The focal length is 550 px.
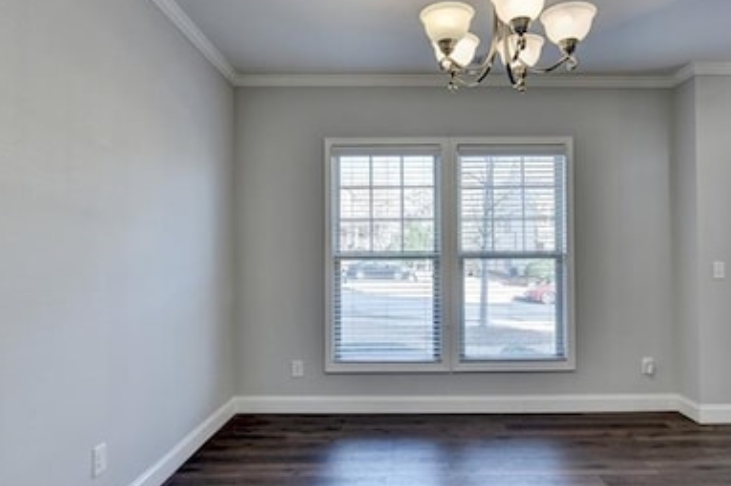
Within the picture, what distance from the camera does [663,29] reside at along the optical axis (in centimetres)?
323

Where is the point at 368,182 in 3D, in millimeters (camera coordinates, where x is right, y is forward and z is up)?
(42, 4241, 452)

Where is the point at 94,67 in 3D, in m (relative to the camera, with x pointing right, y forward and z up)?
(-1.09, 2.41, 0.71)

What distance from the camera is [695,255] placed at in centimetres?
376

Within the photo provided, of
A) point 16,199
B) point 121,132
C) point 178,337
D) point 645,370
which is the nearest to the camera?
point 16,199

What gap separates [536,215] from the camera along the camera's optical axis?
4.11 m

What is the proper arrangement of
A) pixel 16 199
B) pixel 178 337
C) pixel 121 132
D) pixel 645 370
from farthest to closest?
pixel 645 370
pixel 178 337
pixel 121 132
pixel 16 199

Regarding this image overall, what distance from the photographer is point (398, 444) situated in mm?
3462

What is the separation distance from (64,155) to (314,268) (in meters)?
2.25

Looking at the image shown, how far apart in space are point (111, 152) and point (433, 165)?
2.31 meters

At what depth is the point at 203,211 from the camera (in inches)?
146

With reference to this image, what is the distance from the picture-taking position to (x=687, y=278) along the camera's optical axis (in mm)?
3842

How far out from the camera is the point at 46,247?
208 cm

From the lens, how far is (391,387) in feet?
13.7

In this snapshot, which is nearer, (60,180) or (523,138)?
(60,180)

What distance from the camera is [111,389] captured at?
2.50m

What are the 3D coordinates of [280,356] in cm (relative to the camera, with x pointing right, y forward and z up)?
(-62, 427, -87)

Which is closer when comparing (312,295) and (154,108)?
(154,108)

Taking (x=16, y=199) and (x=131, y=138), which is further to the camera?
(x=131, y=138)

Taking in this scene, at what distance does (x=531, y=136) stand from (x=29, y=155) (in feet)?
10.6

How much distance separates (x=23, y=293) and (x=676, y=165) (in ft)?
13.5

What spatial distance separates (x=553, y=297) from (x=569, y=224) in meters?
0.56

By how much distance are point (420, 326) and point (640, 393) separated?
5.74ft
